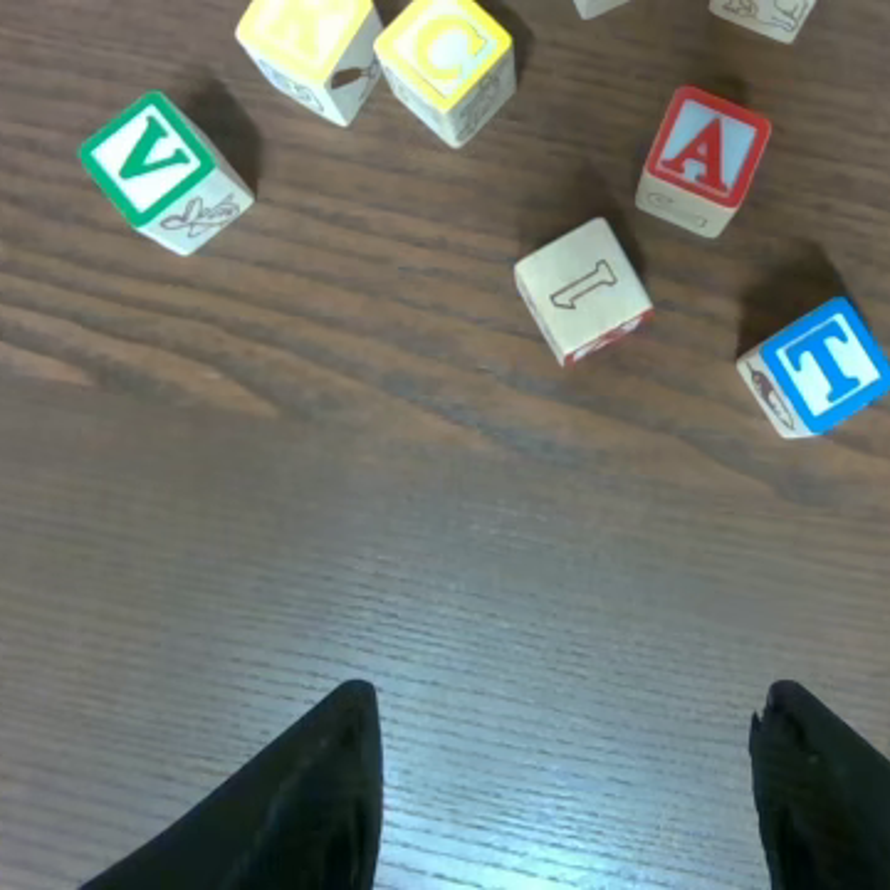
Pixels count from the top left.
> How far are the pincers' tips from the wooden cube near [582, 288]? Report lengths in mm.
roughly 153 millimetres
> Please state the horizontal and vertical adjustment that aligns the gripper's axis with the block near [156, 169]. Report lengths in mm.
115 millimetres left, then 43 millimetres up
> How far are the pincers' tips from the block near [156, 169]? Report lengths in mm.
roughly 207 millimetres
